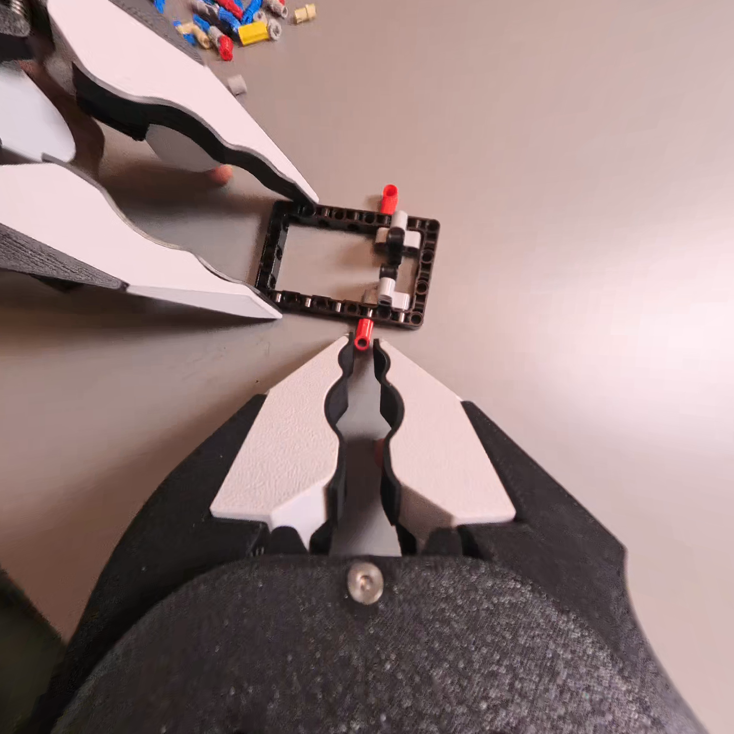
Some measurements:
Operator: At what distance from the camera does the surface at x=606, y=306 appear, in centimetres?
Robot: Approx. 15.2 cm
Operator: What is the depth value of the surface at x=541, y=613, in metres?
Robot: Approx. 0.046 m
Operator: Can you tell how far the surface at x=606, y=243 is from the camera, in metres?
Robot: Approx. 0.155 m
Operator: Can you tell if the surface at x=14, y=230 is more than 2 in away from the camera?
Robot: Yes
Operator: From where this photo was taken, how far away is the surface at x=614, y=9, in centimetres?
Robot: Approx. 16.8 cm
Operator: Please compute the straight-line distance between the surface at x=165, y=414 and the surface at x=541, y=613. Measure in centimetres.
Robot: Approx. 17.9 cm
